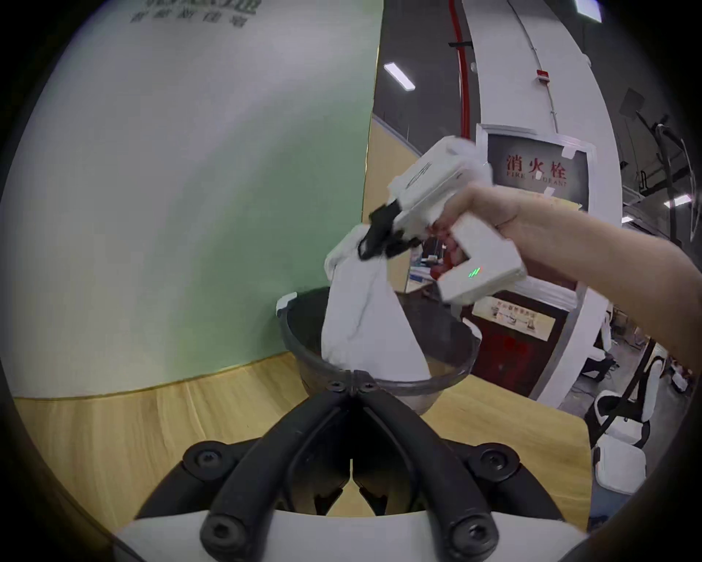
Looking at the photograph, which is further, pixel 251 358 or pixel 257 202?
pixel 251 358

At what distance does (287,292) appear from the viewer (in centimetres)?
44.9

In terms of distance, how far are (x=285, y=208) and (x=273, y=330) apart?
26.8 centimetres

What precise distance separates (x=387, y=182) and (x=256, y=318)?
588mm

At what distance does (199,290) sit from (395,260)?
2.303 ft

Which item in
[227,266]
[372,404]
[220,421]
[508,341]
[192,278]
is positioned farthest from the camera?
[508,341]

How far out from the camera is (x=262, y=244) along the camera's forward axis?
0.380 m

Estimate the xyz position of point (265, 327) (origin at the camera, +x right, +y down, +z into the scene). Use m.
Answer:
(-0.188, 0.099, 0.426)

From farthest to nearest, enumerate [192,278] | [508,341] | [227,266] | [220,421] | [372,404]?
[508,341]
[227,266]
[192,278]
[220,421]
[372,404]

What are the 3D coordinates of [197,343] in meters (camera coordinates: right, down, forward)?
(-0.294, 0.118, 0.318)

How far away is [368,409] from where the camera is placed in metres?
0.077

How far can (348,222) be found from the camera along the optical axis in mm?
531

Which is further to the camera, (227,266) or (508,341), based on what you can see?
(508,341)

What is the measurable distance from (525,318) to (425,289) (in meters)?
0.652

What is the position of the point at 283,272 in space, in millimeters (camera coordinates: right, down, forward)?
(-144, -21, 431)

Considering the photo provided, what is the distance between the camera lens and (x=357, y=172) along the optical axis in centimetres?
50.9

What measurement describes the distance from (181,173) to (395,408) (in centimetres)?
40.6

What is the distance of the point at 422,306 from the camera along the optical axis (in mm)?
494

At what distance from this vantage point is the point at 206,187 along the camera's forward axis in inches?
10.79

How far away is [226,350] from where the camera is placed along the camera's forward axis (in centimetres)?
36.6

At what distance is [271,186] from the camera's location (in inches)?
14.20

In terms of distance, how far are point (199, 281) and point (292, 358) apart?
26.8cm

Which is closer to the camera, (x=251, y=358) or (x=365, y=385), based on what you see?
(x=365, y=385)
